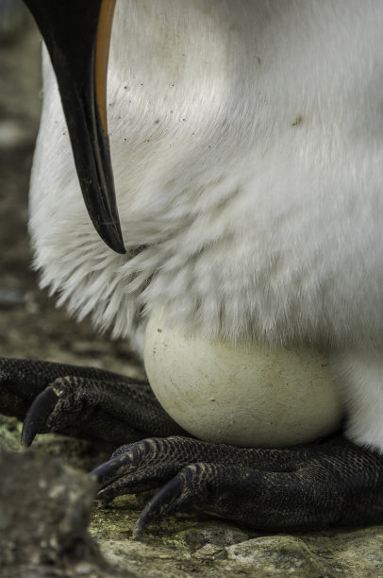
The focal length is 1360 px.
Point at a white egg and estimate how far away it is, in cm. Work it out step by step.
Location: (241, 388)
Edge pixels: (144, 362), (341, 415)
Apparent size = √((341 − 144)² + (415 − 362)²) = 204 px
Physical size ≈ 8.8 cm
Depth = focal length × physical size / apparent size = 1360 × 8.8 / 204 = 58.7 cm
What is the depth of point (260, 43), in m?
0.566
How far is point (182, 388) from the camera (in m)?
0.591
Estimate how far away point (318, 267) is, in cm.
55.2
